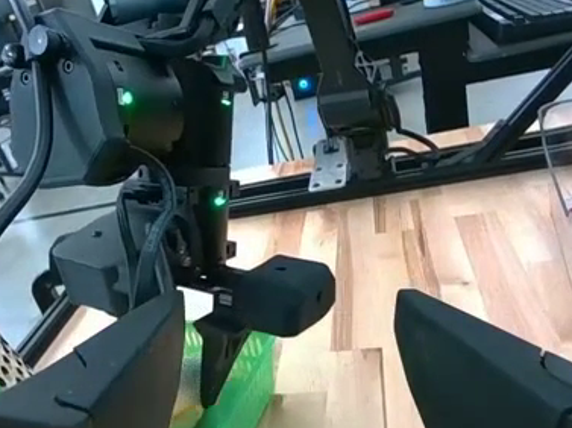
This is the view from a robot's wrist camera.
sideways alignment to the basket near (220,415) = Left by 1.2 in
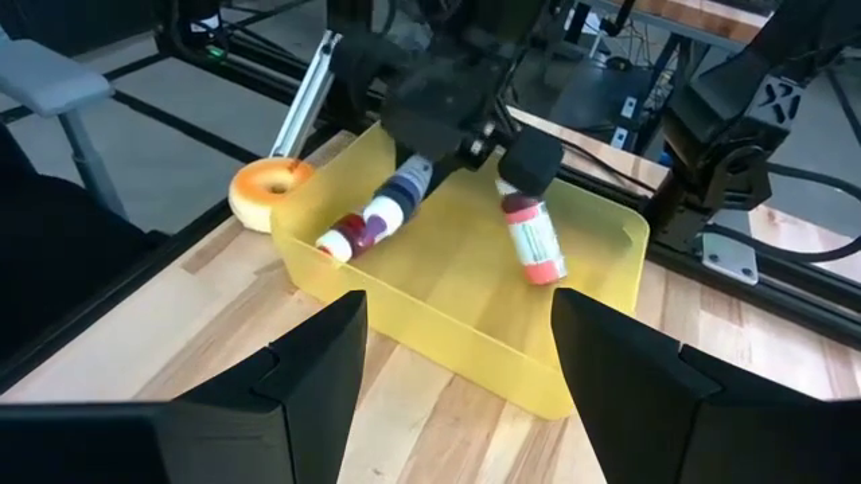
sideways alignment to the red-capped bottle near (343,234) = Left by 3.1 in
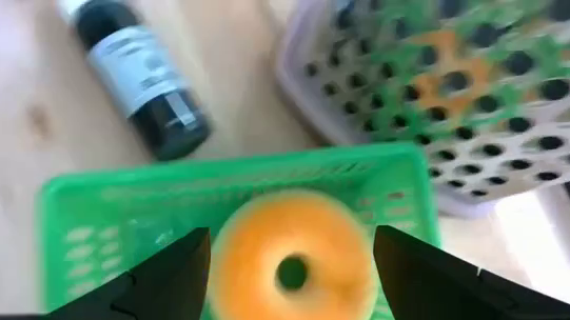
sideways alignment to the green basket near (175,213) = Left by 2.3 in
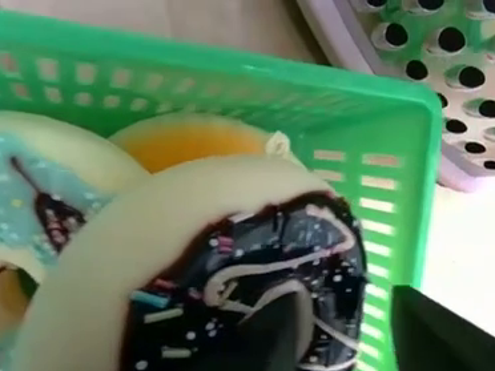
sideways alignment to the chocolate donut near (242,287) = Left by 0.9 in
